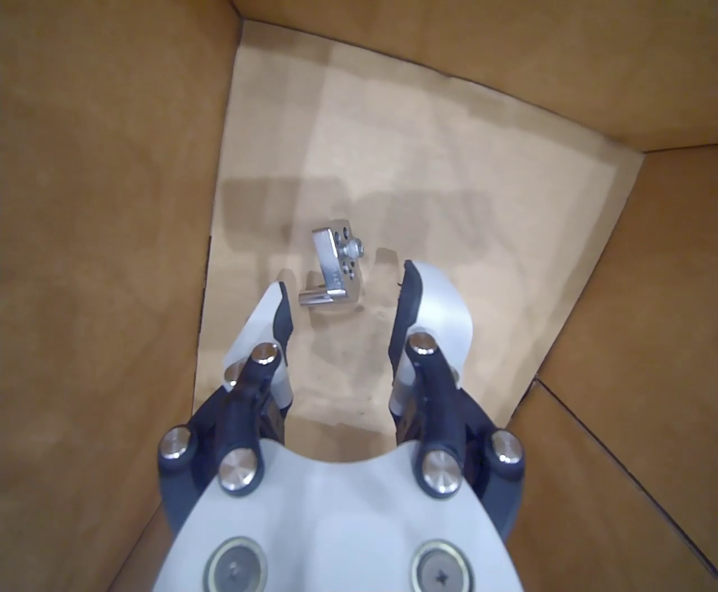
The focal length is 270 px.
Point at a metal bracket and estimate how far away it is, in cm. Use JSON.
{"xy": [336, 267], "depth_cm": 12.7}
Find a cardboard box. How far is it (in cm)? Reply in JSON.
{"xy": [111, 167], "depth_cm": 7.9}
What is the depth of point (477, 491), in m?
0.06
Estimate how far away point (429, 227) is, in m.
0.14
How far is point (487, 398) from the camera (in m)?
0.17
